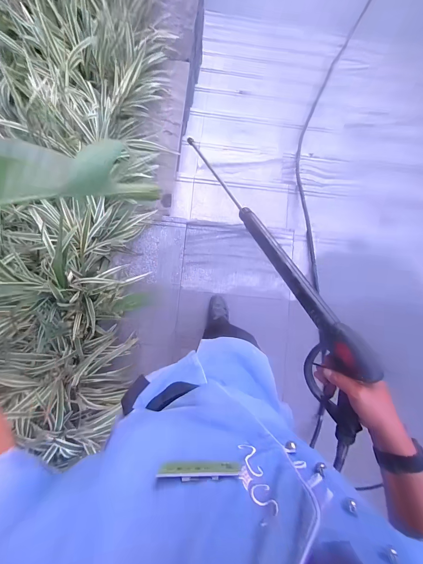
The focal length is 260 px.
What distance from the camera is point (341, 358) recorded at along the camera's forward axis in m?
0.456

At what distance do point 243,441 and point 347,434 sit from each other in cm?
29.7

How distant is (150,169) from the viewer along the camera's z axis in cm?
141.8

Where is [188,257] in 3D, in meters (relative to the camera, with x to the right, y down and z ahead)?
(-0.129, -0.137, 1.459)

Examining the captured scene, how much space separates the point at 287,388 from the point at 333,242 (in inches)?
35.09

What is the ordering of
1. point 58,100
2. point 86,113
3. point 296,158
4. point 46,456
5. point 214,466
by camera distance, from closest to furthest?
point 214,466 < point 46,456 < point 58,100 < point 86,113 < point 296,158

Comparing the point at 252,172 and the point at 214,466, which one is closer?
the point at 214,466

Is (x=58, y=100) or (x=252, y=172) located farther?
(x=252, y=172)

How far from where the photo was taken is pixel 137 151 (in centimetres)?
137.5

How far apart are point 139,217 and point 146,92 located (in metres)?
0.709

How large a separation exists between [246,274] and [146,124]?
39.26 inches

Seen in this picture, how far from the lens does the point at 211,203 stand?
164.8cm

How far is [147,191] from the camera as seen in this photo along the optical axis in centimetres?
53.2

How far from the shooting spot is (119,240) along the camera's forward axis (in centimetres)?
133.4

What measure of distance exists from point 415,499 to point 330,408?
15.7 centimetres

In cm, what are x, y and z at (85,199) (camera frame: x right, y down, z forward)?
(-55.4, -36.3, 115.0)

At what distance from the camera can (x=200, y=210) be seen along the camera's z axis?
5.392ft

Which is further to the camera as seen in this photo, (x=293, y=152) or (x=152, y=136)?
(x=293, y=152)

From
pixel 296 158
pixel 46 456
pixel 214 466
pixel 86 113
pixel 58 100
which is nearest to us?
pixel 214 466

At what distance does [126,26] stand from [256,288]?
58.99 inches

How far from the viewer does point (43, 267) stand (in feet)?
3.537

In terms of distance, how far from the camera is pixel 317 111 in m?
2.328

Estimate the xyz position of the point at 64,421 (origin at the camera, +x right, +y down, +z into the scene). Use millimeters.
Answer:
(-640, 605, 1131)
